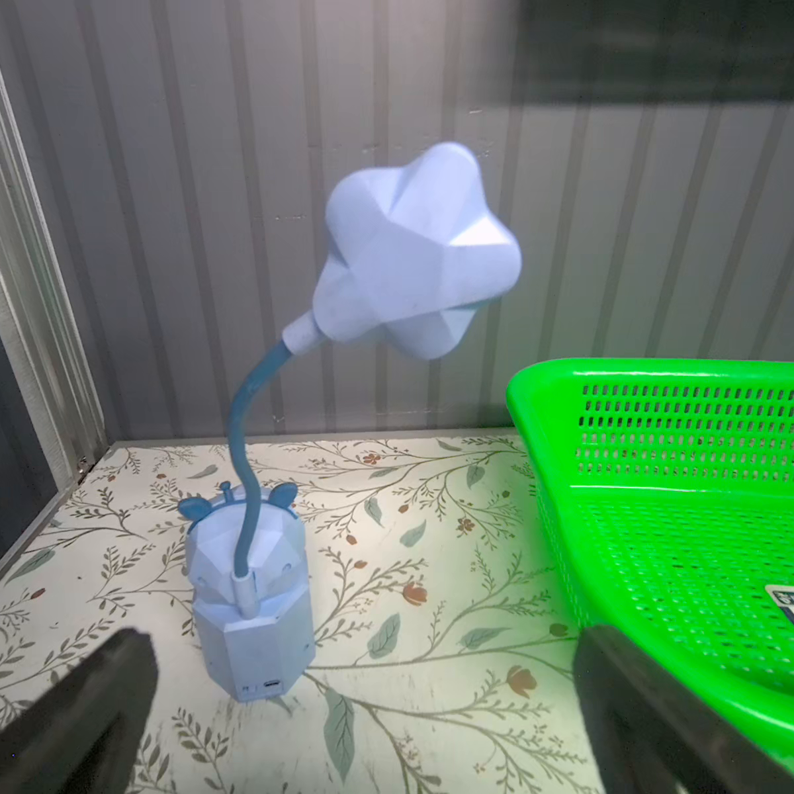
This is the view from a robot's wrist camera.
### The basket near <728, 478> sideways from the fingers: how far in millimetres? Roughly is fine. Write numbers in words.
Two hundred eighty-six millimetres right.

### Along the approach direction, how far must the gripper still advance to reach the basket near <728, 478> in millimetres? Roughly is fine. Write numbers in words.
Two hundred eighteen millimetres.

